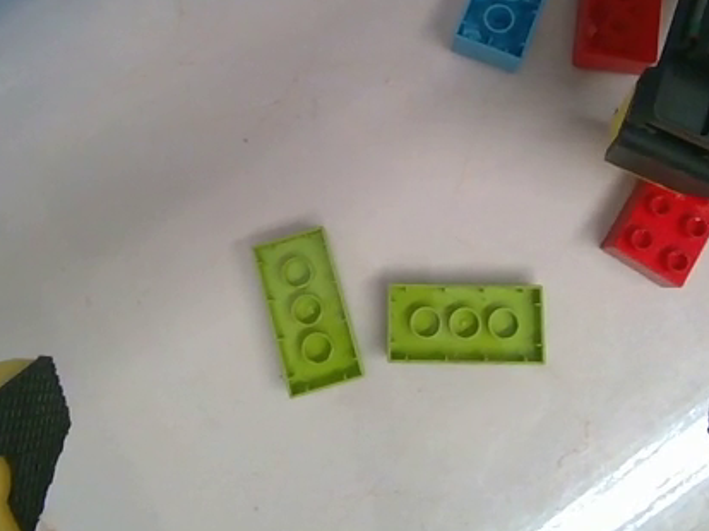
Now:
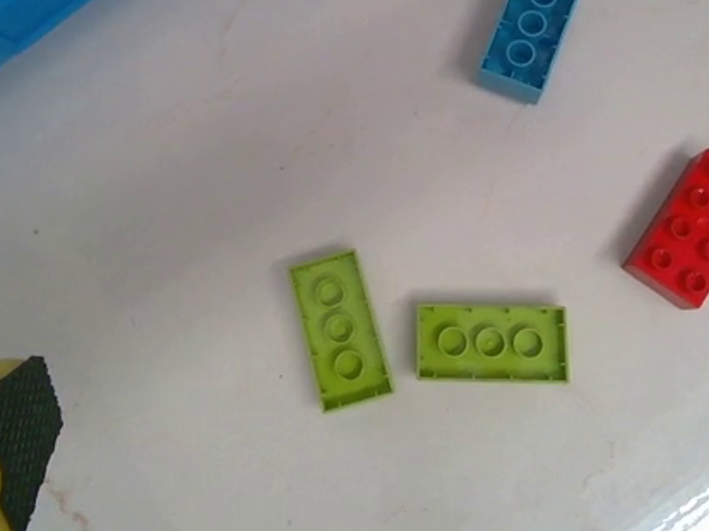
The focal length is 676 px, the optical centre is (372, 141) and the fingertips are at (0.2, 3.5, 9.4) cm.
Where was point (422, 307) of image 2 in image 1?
[393, 287]
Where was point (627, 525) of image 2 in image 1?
[600, 504]
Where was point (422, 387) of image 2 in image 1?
[393, 370]
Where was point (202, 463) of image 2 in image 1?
[166, 449]
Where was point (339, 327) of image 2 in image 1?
[307, 308]
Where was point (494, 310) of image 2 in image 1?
[468, 290]
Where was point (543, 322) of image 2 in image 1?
[519, 302]
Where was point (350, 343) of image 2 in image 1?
[318, 325]
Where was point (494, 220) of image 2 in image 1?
[469, 195]
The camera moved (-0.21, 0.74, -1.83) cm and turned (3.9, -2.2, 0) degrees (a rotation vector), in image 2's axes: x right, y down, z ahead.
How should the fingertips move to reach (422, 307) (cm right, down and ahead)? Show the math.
Same point in image 1: (393, 287)
Lens distortion: small
Corrected for the turn = (393, 287) rotated by (-3.9, 2.2, 0) degrees = (420, 336)
Shift in y = 336 - 307 = 29 px
Pixels from centre = 336 - 141 = 195 px
Depth = (focal length * move down - pixels from centre * move ahead) / shift = (676 * 0.74 - 195 * (-1.83)) / 29 = (500.24 - (-356.85)) / 29 = 857.09 / 29 = 29.6 cm
Right of the camera = (x - centre x) * depth / focal length = (422 - 372) * 29.6 / 676 = 2.2 cm
Down from the camera = (y - centre y) * depth / focal length = (307 - 141) * 29.6 / 676 = 7.3 cm
Offset = (right, down, depth) - fingertips = (2.2, 7.3, 29.6) - (0.2, 3.5, 9.4) = (2.0, 3.8, 20.2) cm
Between the fingers? no
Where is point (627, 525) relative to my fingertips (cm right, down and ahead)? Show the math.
Same point in image 1: (600, 504)
Lens distortion: small
Corrected for the turn = (600, 504) rotated by (-3.9, 2.2, 0) degrees = (639, 571)
Shift in y = 571 - 525 = 46 px
Pixels from centre = 571 - 141 = 430 px
Depth = (focal length * move down - pixels from centre * move ahead) / shift = (676 * 0.74 - 430 * (-1.83)) / 46 = (500.24 - (-786.9)) / 46 = 1287.14 / 46 = 28.0 cm
Right of the camera ≈ 10.7 cm
Down from the camera ≈ 16.1 cm
Offset = (right, down, depth) - fingertips = (10.7, 16.1, 28.0) - (0.2, 3.5, 9.4) = (10.5, 12.6, 18.6) cm
Between the fingers? no
